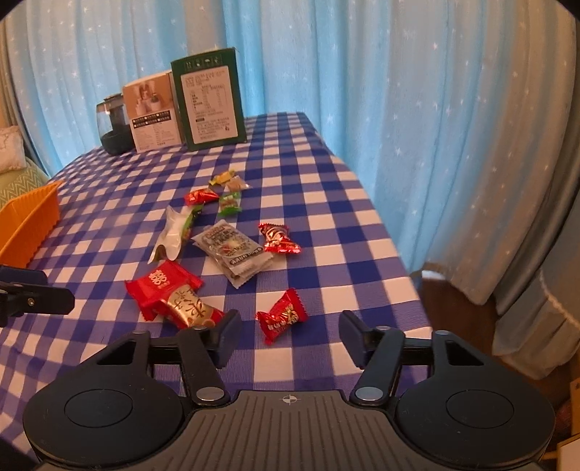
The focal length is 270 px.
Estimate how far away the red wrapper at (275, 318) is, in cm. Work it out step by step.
Real size ≈ 3.6 cm
Opposite edges: (261, 328), (301, 302)
Apparent size = √((301 − 261)² + (328 − 302)²) = 48 px
Distance = focal length × real size / apparent size = 270 × 3.6 / 48 = 20.2 cm
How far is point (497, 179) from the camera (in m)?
0.750
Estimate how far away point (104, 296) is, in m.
0.240
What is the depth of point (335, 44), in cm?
61.9
